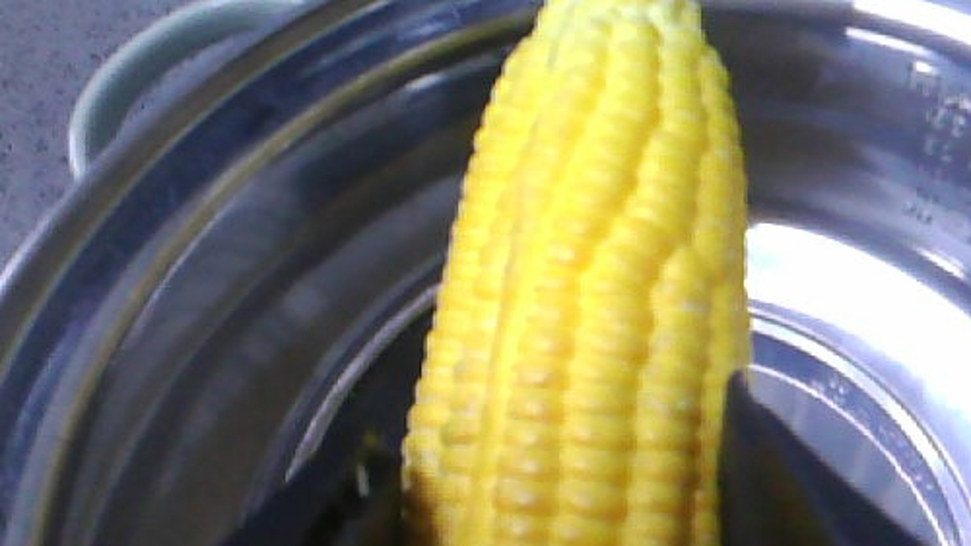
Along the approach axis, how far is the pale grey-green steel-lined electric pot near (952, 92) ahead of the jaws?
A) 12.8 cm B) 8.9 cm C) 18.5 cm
B)
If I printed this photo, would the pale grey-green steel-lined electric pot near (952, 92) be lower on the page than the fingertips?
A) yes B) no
B)
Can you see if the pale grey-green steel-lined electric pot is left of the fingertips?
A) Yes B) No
B)
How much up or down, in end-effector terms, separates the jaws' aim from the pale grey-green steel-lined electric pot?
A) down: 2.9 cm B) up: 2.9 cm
B)
